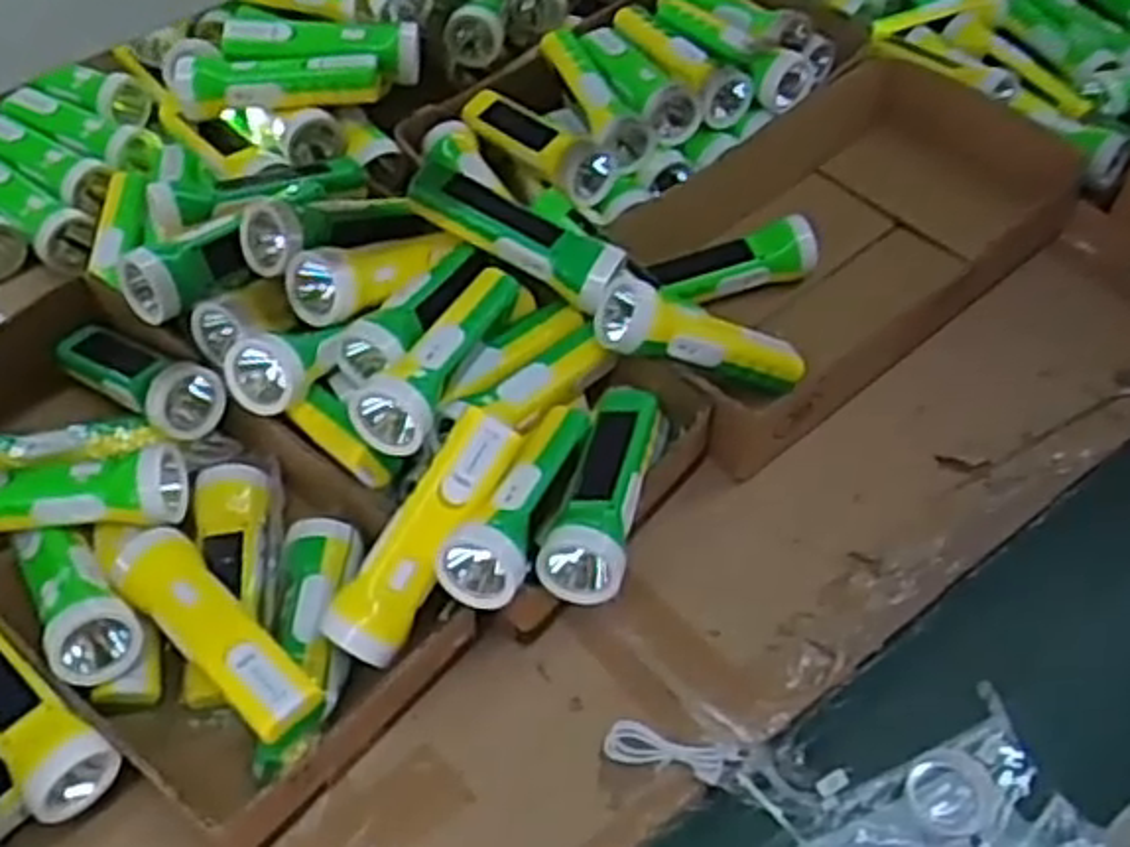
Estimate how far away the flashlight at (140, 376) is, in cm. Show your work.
Opposite edges: (62, 339), (223, 419)
True size ≈ 13.8 cm
Apparent size = sqrt((223 - 62)^2 + (419 - 339)^2) = 180 px
Focal length ≈ 1160 px
Depth = focal length * true size / apparent size = 1160 * 13.8 / 180 = 88.9 cm
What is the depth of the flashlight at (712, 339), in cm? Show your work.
Opposite edges: (600, 297), (799, 382)
True size ≈ 16.4 cm
Apparent size = sqrt((799 - 600)^2 + (382 - 297)^2) = 216 px
Depth = focal length * true size / apparent size = 1160 * 16.4 / 216 = 88.1 cm
